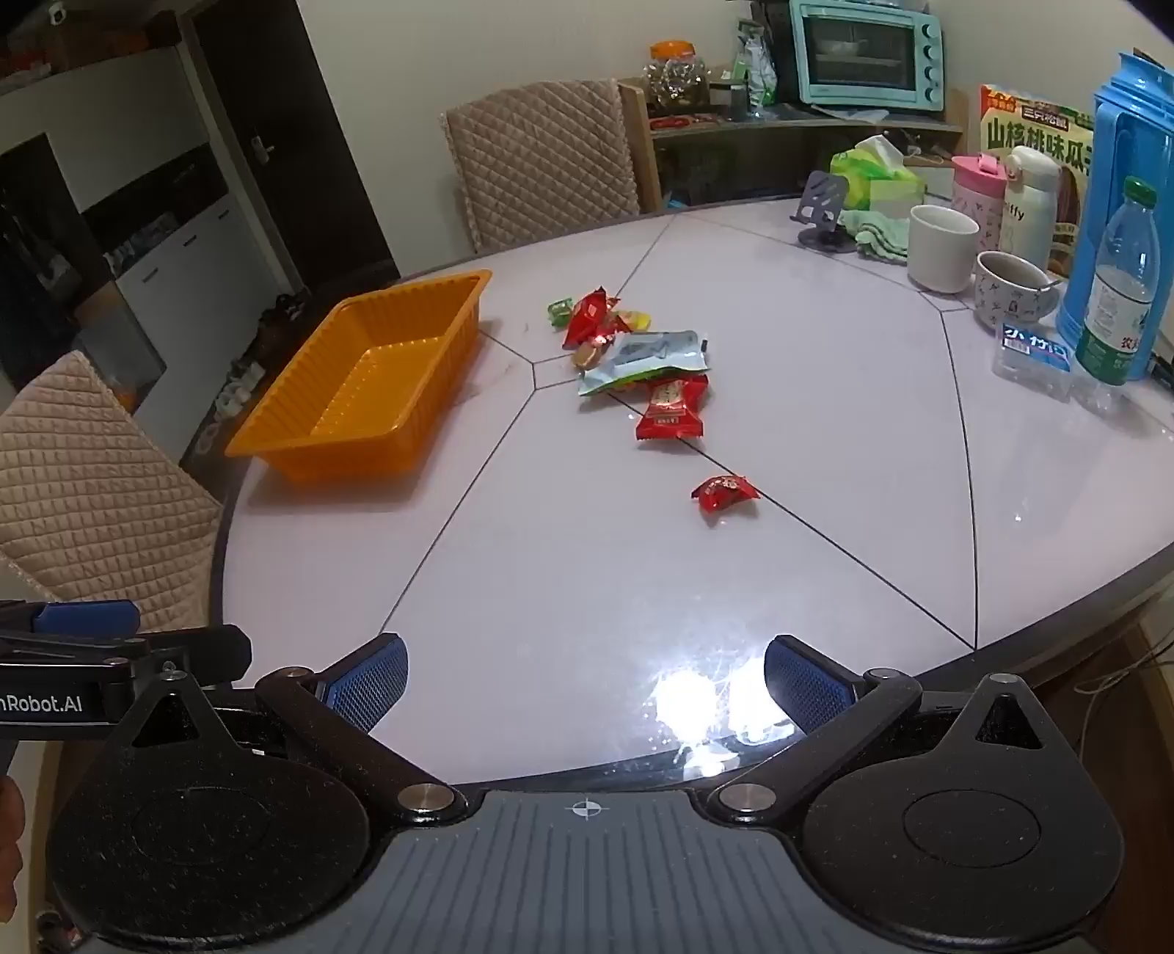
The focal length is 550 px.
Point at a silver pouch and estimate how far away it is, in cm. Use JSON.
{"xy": [650, 360], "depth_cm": 45.3}
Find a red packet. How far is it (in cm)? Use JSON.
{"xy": [670, 410], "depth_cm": 40.7}
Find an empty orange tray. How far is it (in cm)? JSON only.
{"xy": [366, 382], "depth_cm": 58.2}
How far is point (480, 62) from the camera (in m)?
1.082
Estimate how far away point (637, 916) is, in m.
0.040
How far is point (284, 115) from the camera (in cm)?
211.5
